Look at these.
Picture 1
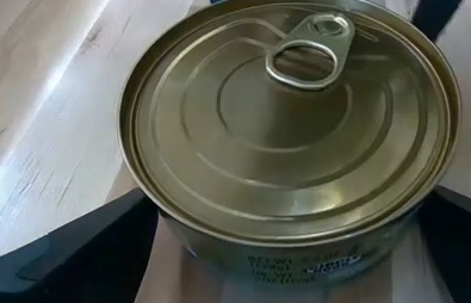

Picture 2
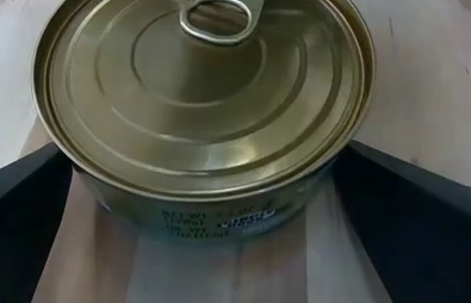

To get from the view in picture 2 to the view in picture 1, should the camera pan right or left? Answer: Left
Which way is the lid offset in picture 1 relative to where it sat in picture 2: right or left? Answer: Right
